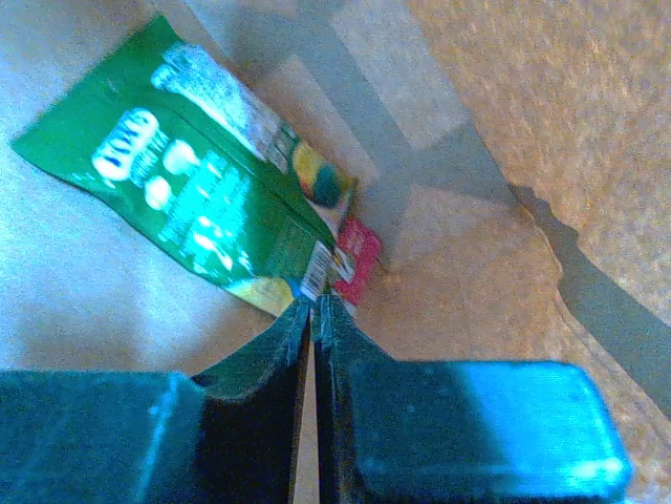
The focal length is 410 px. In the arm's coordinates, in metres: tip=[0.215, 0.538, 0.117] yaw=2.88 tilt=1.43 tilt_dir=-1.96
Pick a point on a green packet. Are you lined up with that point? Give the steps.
Green packet: pixel (180, 118)
Spot straight below the gripper: (192, 351)
Offset right in the picture ≈ -0.037 m
Offset up in the picture ≈ 0.122 m
Picture right, in the arm's axes = (cos(yaw), sin(yaw)) = (cos(2.88), sin(2.88)) = (-0.966, 0.259)
Picture up, in the arm's axes = (-sin(yaw), cos(yaw)) = (-0.259, -0.966)
Move = offset right · picture right + offset up · picture up = -0.037 · (-0.966, 0.259) + 0.122 · (-0.259, -0.966) = (0.004, -0.127) m
Goal = tip + move = (0.215, 0.538) + (0.004, -0.127) = (0.219, 0.411) m
Distance to move = √(0.004² + (-0.127)²) = 0.127 m
Lined up (within 0.02 m)? 0.127 ≥ 0.02, so no
